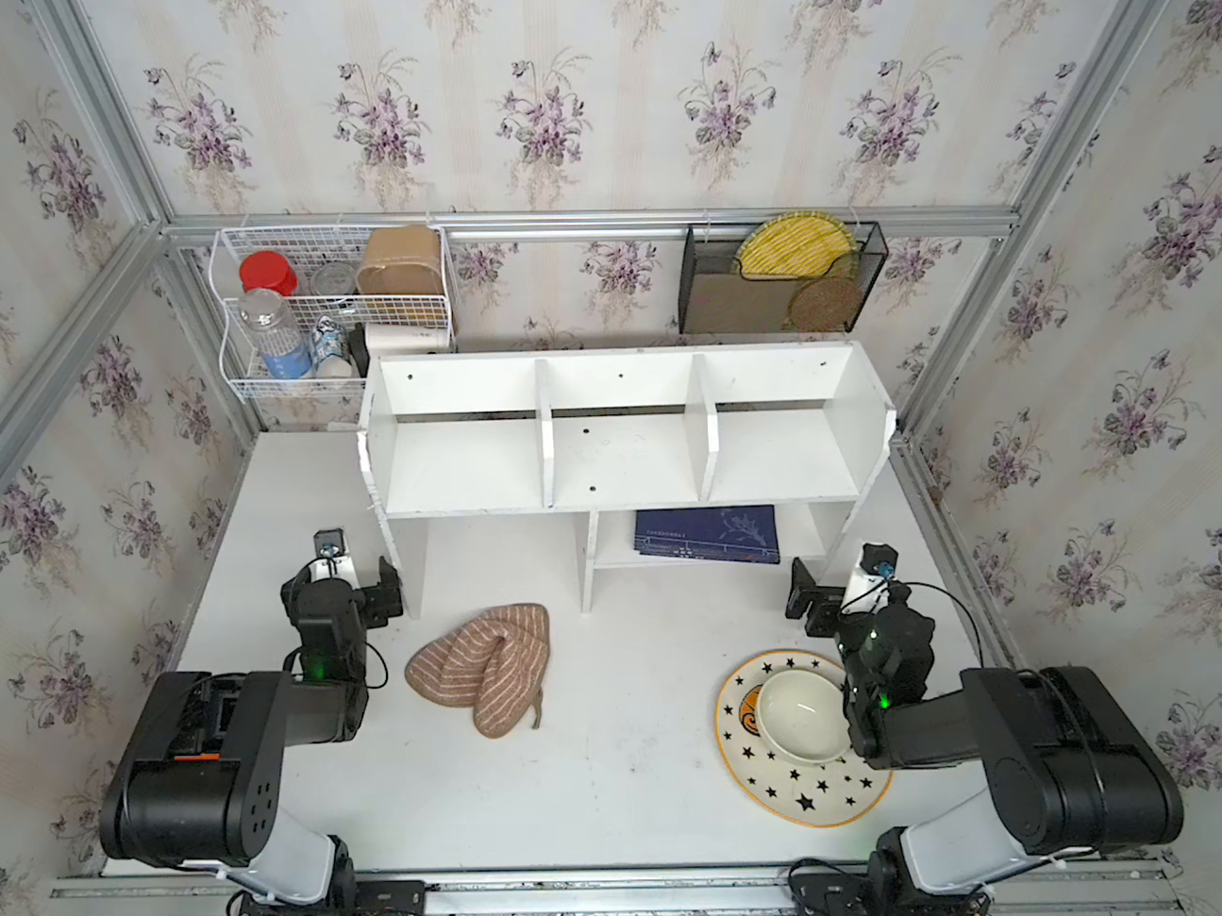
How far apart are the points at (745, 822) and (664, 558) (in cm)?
32.5
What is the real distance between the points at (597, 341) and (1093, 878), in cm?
94.7
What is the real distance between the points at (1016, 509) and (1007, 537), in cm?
4.4
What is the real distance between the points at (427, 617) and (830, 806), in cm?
57.1
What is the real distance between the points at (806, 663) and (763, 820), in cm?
21.3
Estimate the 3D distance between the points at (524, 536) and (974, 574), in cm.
72.0
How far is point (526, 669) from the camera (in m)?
0.901
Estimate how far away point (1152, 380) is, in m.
0.818
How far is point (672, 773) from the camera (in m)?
0.849
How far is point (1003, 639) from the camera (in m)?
1.019
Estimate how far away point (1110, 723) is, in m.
0.487
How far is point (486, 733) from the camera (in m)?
0.874
